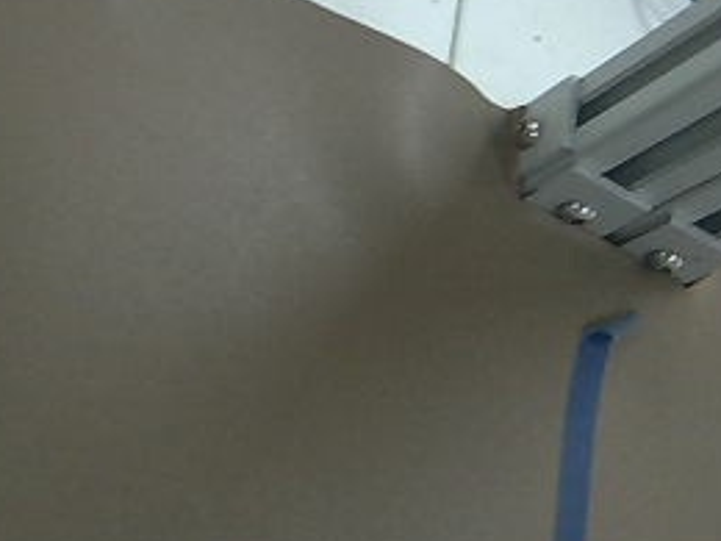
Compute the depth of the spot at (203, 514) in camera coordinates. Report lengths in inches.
Approx. 11.3 in.
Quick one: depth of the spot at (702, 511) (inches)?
Approx. 14.7 in.
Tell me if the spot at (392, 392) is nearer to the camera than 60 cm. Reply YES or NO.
YES.
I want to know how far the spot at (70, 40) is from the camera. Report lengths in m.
Approx. 0.309 m.
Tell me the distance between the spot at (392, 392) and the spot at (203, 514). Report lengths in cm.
Approx. 6.3 cm.
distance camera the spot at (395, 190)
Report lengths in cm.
Approx. 35.1 cm.
